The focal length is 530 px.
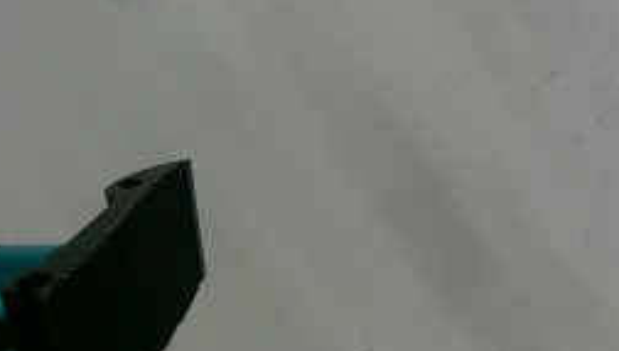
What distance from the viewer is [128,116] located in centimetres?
22.0

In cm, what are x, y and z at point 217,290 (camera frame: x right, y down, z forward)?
(-3.5, 4.5, 21.7)

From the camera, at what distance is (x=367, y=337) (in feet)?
0.681

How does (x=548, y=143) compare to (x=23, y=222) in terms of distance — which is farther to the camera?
(x=23, y=222)

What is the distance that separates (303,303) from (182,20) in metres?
0.120

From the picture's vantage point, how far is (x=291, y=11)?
20.7cm

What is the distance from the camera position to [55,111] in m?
0.224

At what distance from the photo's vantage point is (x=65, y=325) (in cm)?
6.7

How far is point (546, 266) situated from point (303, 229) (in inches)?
3.71

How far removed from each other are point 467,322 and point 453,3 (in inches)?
4.84

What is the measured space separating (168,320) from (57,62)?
0.164m

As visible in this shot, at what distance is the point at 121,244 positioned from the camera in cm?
8.0

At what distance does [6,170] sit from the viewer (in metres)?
0.229

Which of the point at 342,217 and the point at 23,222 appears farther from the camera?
the point at 23,222

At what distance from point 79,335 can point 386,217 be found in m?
0.146

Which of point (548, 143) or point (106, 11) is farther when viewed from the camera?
point (106, 11)

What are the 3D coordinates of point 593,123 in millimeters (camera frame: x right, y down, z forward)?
(108, -19, 190)

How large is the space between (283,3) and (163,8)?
48 millimetres

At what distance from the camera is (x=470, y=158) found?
19.8 cm

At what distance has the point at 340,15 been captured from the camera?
204 mm

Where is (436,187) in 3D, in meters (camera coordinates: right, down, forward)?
(0.049, 0.005, 0.201)
